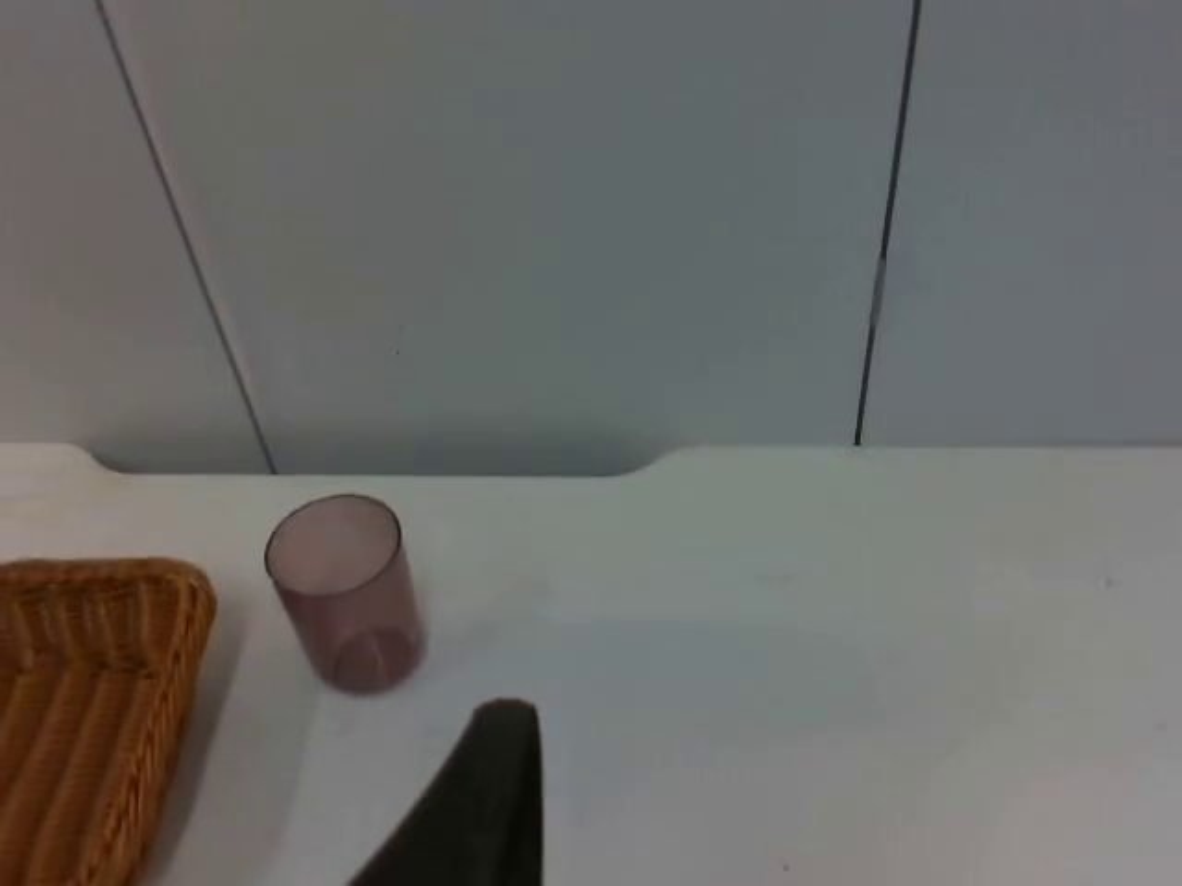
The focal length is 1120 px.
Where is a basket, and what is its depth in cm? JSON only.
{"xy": [104, 637], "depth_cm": 61.0}
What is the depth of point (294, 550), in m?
0.580
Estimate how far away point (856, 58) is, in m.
0.554
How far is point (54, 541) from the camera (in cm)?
71.2
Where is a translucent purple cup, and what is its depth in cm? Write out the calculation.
Location: (335, 558)
Endpoints: (323, 500), (364, 693)
Apparent size = sqrt((364 - 323)^2 + (693 - 500)^2) = 197 px
Physical size: about 10.6 cm
Depth = focal length * physical size / apparent size = 1120 * 10.6 / 197 = 60.3 cm
